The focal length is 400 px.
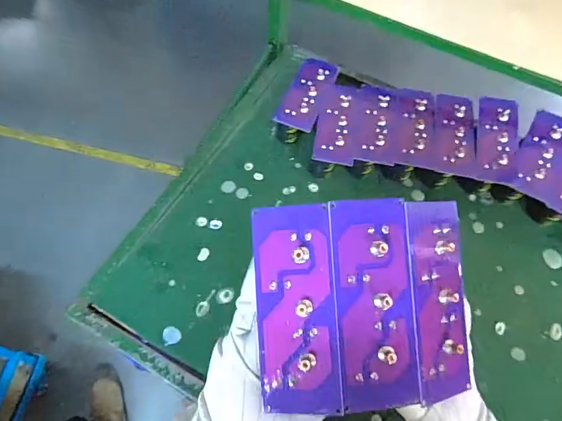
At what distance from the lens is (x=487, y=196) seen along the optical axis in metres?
0.577

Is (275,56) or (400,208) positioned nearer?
(400,208)

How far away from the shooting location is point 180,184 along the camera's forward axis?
0.567 m

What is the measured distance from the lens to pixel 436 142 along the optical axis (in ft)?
1.825

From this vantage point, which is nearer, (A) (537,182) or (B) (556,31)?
(B) (556,31)

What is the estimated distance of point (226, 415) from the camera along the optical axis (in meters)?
0.277

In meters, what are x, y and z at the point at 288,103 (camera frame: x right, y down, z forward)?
(0.011, -0.155, 0.579)

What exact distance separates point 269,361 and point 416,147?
1.277 feet

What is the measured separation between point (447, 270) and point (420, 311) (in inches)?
1.59

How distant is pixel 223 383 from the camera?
285mm

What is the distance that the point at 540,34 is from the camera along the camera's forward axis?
0.477 m

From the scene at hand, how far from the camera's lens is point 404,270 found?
27.4 centimetres

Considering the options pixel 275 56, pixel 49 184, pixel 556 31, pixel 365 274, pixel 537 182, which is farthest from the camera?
pixel 49 184

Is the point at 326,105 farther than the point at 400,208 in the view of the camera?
Yes

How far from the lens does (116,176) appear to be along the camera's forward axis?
1643 mm

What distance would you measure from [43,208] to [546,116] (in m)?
1.669

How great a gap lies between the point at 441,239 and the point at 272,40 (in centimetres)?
54.3

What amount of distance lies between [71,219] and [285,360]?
1577 mm

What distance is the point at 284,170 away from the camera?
1.921 ft

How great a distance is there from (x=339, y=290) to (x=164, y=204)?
0.352 m

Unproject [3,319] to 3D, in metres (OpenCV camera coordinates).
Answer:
(-1.044, 0.411, 1.484)

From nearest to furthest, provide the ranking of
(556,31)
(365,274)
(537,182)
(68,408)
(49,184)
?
(365,274)
(556,31)
(537,182)
(68,408)
(49,184)

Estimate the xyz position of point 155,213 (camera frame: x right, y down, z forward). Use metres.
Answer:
(-0.170, 0.004, 0.538)
